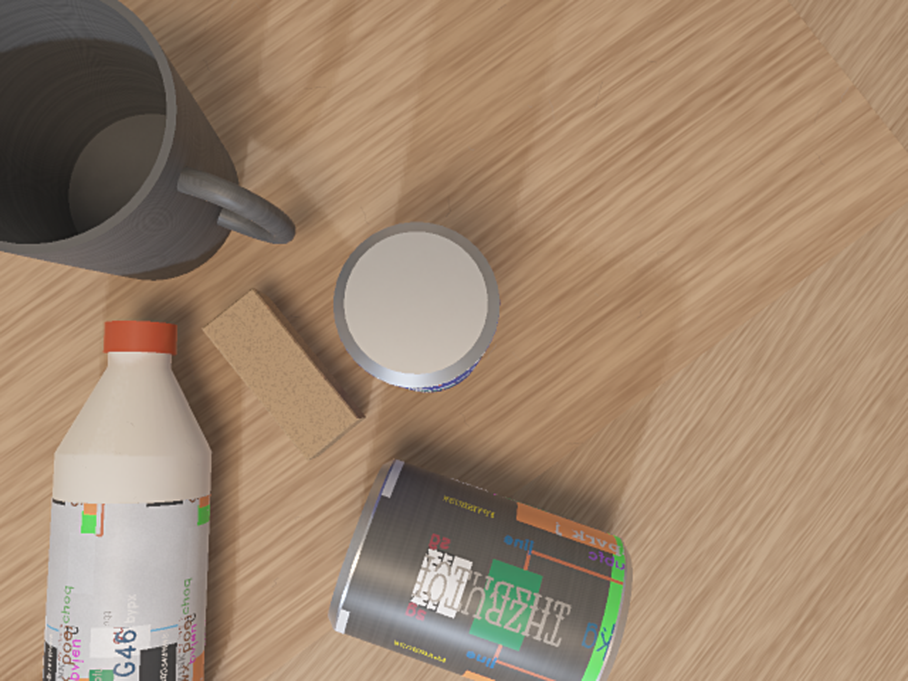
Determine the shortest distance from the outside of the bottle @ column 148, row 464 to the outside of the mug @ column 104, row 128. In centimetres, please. About 2.1 centimeters.
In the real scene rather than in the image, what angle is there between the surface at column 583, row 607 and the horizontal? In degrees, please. About 17 deg.
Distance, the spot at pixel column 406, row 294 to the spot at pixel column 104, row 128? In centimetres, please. About 22.1 centimeters.
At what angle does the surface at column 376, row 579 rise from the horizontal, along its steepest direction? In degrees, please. About 7 deg.
